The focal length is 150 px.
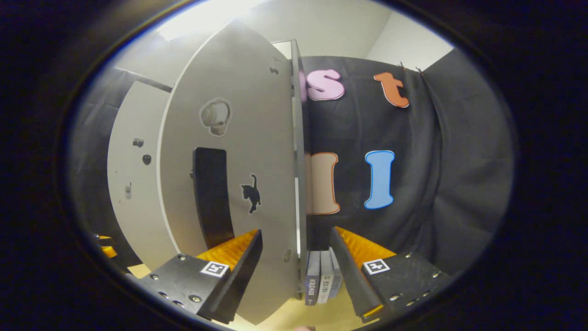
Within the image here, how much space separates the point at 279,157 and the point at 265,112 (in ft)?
0.345

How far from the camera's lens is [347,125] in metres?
0.624

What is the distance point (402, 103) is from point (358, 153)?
45.1 cm

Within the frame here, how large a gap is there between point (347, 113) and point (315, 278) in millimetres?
738

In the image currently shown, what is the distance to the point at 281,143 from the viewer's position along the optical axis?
11.89 inches

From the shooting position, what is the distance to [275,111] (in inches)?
11.19

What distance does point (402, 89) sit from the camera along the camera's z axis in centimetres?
56.4

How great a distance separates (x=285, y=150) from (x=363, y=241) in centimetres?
25.8

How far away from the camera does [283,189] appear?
30.0cm

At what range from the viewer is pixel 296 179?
34.8cm

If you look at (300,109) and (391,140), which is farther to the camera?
(391,140)

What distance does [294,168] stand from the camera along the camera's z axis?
0.346 m

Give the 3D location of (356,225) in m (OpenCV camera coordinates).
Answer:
(0.301, 0.314, 0.632)

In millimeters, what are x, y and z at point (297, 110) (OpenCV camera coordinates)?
(6, -170, 346)

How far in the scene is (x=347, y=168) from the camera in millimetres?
632

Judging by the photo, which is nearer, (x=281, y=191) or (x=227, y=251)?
(x=227, y=251)

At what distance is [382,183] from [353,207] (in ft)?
0.631

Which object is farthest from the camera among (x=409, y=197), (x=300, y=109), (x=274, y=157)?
(x=409, y=197)

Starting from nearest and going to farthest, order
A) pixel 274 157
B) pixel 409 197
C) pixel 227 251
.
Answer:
pixel 227 251, pixel 274 157, pixel 409 197

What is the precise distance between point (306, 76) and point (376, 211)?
864 mm

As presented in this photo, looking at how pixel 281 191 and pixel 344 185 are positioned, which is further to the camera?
pixel 344 185

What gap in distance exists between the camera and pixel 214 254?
0.255 ft

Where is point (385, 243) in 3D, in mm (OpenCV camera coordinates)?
(503, 473, 609)
